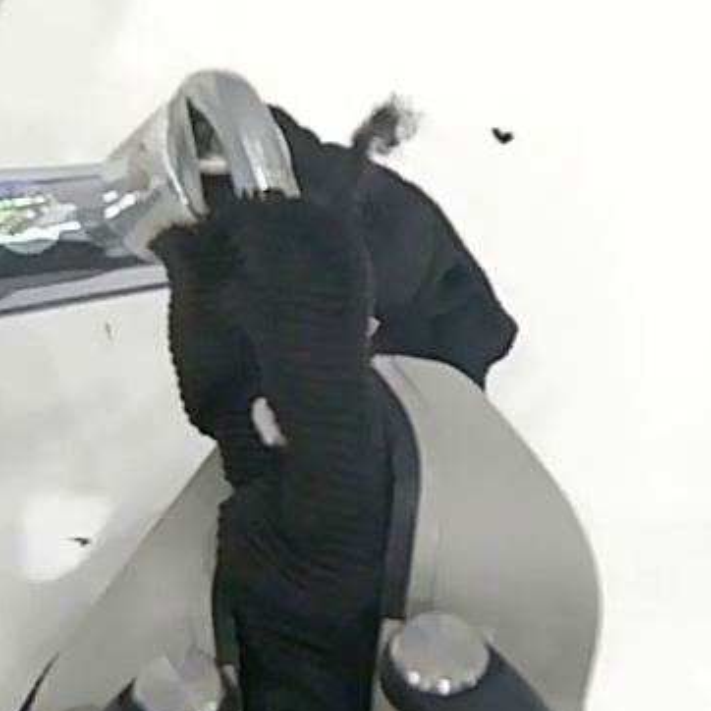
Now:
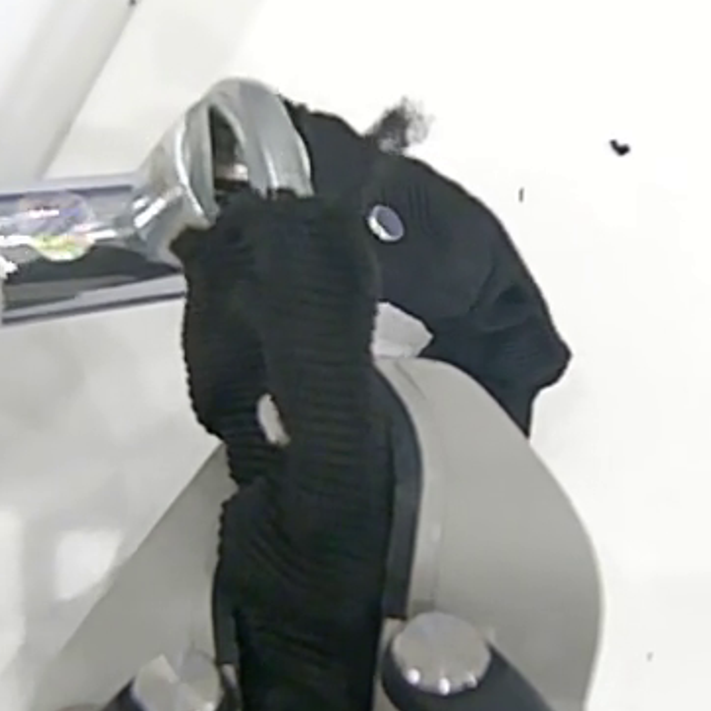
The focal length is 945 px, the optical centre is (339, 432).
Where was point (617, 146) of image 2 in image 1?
[501, 134]
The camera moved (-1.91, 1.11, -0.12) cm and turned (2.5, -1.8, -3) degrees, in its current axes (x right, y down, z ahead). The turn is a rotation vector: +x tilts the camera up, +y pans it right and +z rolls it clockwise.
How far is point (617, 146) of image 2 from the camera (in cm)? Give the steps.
Match in image 1: (501, 134)
Lens distortion: small
Corrected for the turn = (501, 134) rotated by (-2.5, 1.8, 3) degrees = (544, 187)
Shift in x = 544 - 617 = -73 px
Pixels from centre = 544 - 339 = 205 px
Depth = (focal length · move right - pixels from centre · move ahead) / shift = (945 · (-1.91) - 205 · (-0.12)) / (-73) = (-1804.95 - (-24.6)) / (-73) = -1780.35 / (-73) = 24.4 cm
